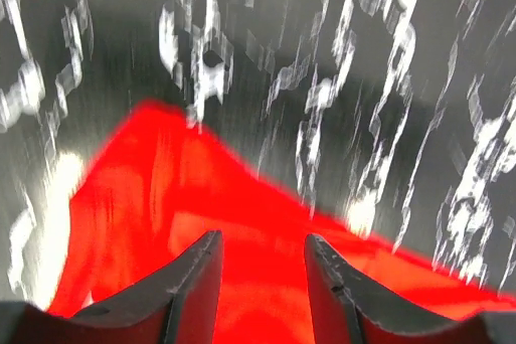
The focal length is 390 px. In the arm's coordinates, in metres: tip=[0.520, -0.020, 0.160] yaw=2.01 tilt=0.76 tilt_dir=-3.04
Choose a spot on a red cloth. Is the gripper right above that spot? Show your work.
Red cloth: at (164, 183)
Where the gripper would land: (205, 187)
Offset right in the picture ~ -0.028 m
Offset up in the picture ~ 0.003 m
Picture right, in the arm's axes = (cos(yaw), sin(yaw)) = (cos(2.01), sin(2.01)) = (-0.425, 0.905)
Picture up, in the arm's axes = (-sin(yaw), cos(yaw)) = (-0.905, -0.425)
Move = offset right * picture right + offset up * picture up = -0.028 * (-0.425, 0.905) + 0.003 * (-0.905, -0.425) = (0.009, -0.027) m
Target = tip + move = (0.520, -0.020) + (0.009, -0.027) = (0.529, -0.047) m
Length of the move = sqrt(0.009**2 + (-0.027)**2) = 0.028 m
Lined up (within 0.02 m)? 0.028 >= 0.02, so no
